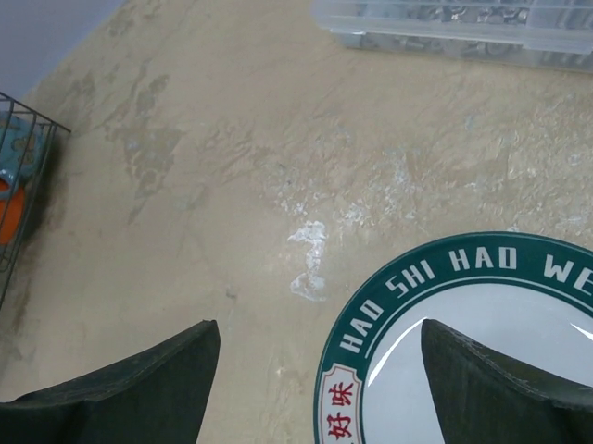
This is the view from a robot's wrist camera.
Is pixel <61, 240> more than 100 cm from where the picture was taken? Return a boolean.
false
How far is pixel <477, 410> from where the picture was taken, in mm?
roughly 89 mm
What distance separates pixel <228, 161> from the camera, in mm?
roughly 372 mm
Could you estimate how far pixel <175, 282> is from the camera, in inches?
roughly 15.0 in
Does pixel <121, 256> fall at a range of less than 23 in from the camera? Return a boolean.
true
